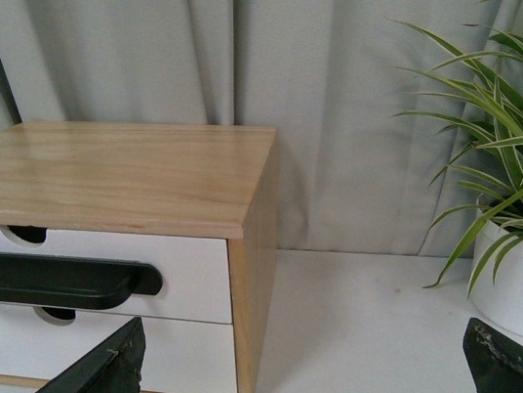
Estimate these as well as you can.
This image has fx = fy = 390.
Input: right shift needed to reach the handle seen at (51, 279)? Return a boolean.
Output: false
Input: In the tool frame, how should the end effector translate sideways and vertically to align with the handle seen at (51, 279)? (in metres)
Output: Left by 0.166 metres and down by 0.098 metres.
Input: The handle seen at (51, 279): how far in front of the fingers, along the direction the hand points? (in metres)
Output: Roughly 0.156 metres.
